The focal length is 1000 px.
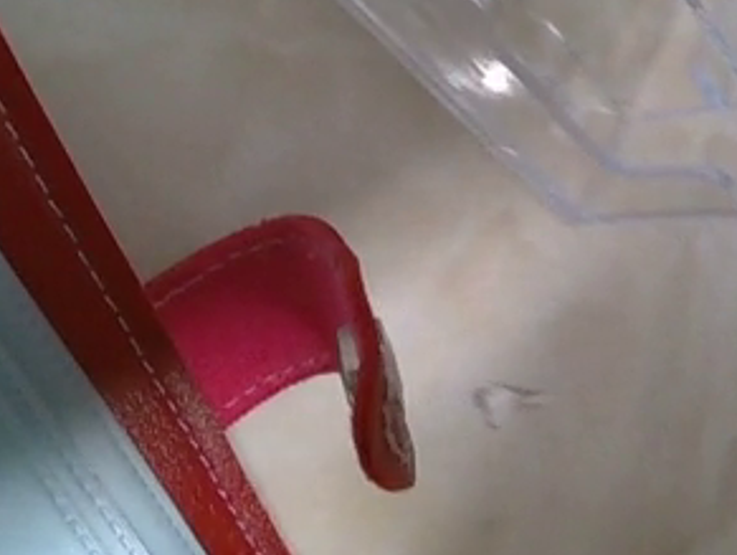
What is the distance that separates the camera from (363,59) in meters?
0.130

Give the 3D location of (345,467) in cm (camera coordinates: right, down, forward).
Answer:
(-0.3, 2.6, 13.9)

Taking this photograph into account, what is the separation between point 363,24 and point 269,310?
1.56 inches

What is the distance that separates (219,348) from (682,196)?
102mm

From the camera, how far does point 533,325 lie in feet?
0.524

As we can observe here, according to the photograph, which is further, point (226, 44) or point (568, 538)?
point (568, 538)

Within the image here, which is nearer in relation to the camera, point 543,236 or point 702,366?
point 543,236

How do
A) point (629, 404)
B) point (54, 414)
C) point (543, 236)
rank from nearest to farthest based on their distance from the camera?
point (54, 414)
point (543, 236)
point (629, 404)

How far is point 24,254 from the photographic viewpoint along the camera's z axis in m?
0.095

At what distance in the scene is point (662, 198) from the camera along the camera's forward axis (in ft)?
0.579

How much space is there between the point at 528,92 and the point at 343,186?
1.47 inches

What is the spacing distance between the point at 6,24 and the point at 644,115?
0.355ft

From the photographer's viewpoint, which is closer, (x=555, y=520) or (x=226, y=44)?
(x=226, y=44)

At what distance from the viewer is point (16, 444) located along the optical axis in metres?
0.097

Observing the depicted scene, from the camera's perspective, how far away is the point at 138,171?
0.113m

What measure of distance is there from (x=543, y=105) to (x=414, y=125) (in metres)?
0.027

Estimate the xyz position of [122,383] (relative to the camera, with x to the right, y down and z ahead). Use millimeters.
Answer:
(-25, 11, 104)

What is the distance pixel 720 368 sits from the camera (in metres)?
0.199

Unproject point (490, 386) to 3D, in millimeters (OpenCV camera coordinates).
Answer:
(19, 17, 155)

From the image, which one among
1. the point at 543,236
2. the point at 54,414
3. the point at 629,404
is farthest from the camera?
the point at 629,404

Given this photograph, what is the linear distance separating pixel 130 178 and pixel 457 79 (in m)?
0.051

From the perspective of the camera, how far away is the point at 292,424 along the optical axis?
13.2cm

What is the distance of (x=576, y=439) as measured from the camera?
171mm
